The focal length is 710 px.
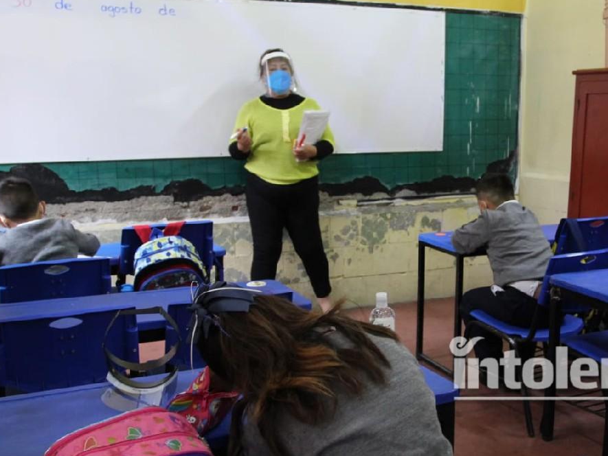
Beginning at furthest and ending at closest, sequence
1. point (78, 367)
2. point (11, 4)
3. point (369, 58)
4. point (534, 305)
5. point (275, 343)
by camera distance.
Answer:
point (369, 58) > point (11, 4) > point (534, 305) > point (78, 367) > point (275, 343)

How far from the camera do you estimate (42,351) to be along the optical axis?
2112mm

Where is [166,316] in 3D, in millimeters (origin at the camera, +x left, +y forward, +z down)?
(279, 1465, 180)

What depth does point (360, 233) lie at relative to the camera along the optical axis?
5227 mm

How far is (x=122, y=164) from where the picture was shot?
463cm

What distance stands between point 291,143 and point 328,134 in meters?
0.31

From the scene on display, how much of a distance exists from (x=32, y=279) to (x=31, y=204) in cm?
51

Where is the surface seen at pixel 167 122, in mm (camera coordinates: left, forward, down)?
(879, 4680, -684)

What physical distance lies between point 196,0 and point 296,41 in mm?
725

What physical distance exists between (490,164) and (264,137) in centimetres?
205

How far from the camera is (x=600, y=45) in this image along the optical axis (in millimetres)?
4945

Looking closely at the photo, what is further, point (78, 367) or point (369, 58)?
point (369, 58)

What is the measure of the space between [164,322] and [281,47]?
2936 millimetres

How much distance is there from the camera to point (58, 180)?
450 cm

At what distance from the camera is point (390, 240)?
533 cm

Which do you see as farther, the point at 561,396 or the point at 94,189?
the point at 94,189

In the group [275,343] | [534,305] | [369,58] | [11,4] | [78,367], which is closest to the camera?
[275,343]

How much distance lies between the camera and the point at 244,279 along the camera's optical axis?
4.95 meters

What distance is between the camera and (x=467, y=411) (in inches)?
132

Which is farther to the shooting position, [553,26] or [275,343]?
[553,26]

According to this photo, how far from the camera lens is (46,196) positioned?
449cm

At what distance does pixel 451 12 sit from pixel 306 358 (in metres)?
4.66

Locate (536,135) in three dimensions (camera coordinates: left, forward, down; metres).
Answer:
(-1.87, 5.60, -0.74)
